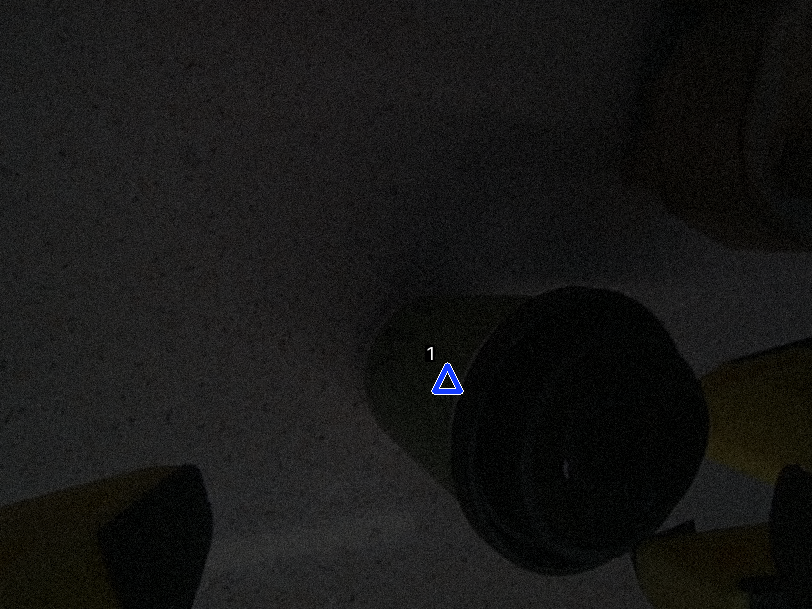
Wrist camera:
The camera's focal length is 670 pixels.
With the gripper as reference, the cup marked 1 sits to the left.
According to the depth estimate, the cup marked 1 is 21cm from the camera.
